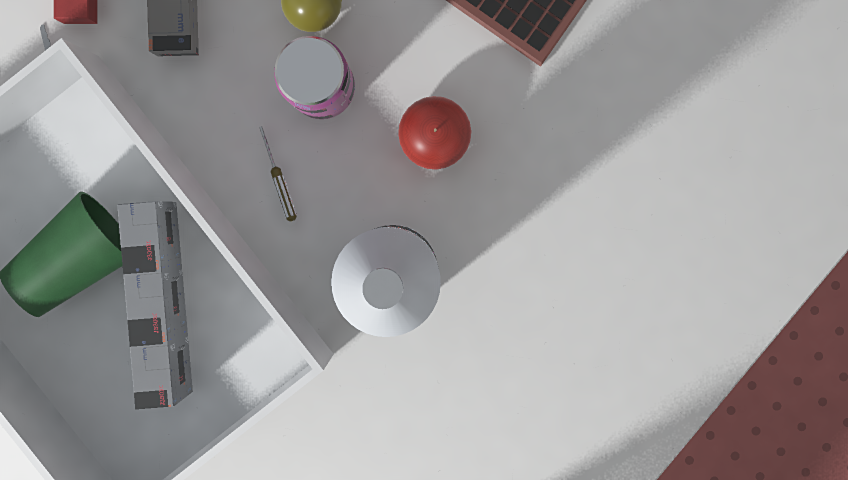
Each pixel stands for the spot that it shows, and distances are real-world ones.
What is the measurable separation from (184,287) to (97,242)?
0.369 feet

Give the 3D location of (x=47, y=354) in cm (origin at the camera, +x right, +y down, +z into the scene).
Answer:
(-37.8, 11.5, 116.7)

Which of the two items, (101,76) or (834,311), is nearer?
(101,76)

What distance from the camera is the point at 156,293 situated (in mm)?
1076

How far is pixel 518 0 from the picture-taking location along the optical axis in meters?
1.144

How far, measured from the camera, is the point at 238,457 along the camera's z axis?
1.172 meters

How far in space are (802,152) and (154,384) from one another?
0.673 meters

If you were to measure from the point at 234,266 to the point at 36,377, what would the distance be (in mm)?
274

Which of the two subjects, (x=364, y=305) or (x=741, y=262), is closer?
(x=364, y=305)

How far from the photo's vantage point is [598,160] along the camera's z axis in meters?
1.165

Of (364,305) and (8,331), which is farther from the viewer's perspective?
(8,331)

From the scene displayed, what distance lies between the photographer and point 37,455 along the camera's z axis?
1056mm

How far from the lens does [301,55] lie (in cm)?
103.0

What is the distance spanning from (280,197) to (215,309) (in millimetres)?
131

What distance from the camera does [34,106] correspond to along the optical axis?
3.733 ft

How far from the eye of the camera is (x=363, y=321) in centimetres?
91.8

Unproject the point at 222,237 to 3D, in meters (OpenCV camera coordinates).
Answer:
(-0.185, -0.002, 1.066)
